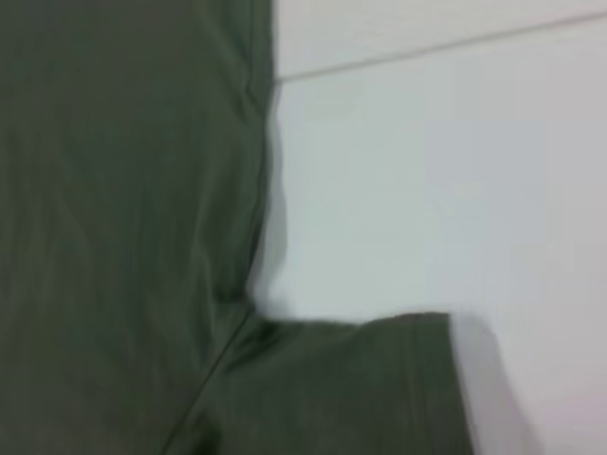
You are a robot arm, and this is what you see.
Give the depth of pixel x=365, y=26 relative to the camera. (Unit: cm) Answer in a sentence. The estimated depth of pixel x=365, y=26 from the camera is 35.9 centimeters.
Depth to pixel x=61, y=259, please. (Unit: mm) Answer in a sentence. Pixel x=61, y=259 sits 321 millimeters from the camera.
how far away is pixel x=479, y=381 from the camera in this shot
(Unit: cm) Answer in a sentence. Relative to the camera, pixel x=479, y=381 sits at a depth of 23.9 centimeters.
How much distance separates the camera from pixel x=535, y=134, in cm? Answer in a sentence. Pixel x=535, y=134 lies at roughly 29.1 centimeters from the camera.
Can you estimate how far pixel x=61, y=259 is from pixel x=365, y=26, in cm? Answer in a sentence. A straight line from pixel x=365, y=26 to pixel x=61, y=259 would be 22.7 centimeters long.
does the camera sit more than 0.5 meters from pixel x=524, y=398 No.
